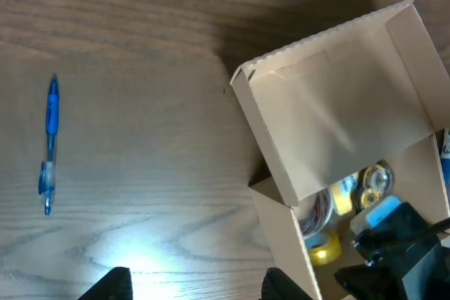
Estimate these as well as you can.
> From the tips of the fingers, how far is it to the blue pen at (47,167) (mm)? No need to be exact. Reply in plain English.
It's 297 mm.
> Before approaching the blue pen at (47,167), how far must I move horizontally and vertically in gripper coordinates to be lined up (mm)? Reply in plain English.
You'd move 155 mm left and 78 mm down.
